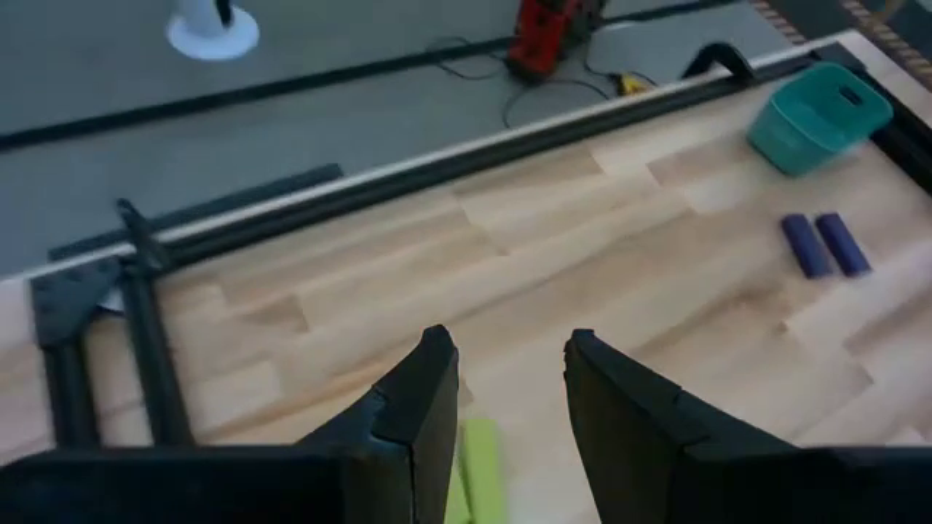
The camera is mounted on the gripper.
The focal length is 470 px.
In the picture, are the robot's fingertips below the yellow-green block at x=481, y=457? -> no
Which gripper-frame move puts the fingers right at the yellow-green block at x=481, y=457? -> left by 0.002 metres, down by 0.204 metres, forward by 0.191 metres
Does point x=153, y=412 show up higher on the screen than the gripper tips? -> no
